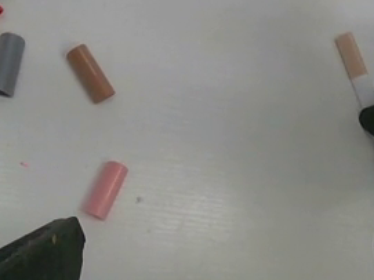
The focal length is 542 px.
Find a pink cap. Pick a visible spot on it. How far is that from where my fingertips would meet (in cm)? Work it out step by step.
Where the fingertips would meet: pixel (228, 229), depth ~ 14.9 cm
Pink cap: pixel (106, 188), depth ~ 28.4 cm
Forward = object depth - fingertip depth = 28.4 - 14.9 = 13.5 cm
Right of the fingertips ~ -6.9 cm
Down from the fingertips ~ -0.7 cm
Total distance = sqrt(forward**2 + right**2 + down**2) = sqrt(13.5**2 + (-6.9)**2 + (-0.7)**2) = 15.2 cm
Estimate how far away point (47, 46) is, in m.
0.281
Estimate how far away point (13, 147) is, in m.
0.269
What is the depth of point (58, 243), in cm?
13.3
